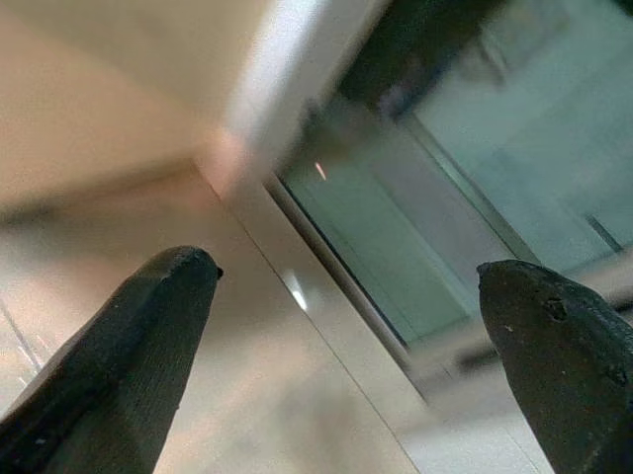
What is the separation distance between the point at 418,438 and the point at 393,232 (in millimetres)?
496

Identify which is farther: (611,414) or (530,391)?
(530,391)

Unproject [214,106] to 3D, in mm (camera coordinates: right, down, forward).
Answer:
(-214, -257, 827)

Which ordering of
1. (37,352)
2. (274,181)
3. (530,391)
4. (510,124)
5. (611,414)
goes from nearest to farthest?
(611,414), (530,391), (37,352), (510,124), (274,181)

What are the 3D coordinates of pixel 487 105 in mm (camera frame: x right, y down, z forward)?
(352, -258, 824)

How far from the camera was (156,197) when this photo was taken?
87.4 cm

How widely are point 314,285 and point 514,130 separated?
55.3 cm

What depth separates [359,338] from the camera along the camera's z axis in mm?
948

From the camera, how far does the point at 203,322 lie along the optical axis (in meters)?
0.10

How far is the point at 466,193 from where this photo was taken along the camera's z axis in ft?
2.90

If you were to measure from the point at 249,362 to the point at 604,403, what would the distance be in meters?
0.81

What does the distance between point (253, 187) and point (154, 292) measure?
38.34 inches

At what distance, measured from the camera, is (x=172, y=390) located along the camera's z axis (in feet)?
0.25

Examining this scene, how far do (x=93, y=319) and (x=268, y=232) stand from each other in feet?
2.99

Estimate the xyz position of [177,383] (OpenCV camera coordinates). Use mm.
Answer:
(-28, 31, 80)

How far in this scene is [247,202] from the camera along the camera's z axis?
0.99m

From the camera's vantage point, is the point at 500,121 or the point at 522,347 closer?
the point at 522,347

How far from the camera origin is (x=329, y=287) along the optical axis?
977mm

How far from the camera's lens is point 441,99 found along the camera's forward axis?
867 millimetres

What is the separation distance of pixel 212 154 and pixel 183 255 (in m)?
0.95

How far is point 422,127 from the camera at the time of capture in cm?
91.9

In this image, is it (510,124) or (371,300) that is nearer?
(510,124)

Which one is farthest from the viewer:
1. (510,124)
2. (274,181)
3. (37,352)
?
(274,181)
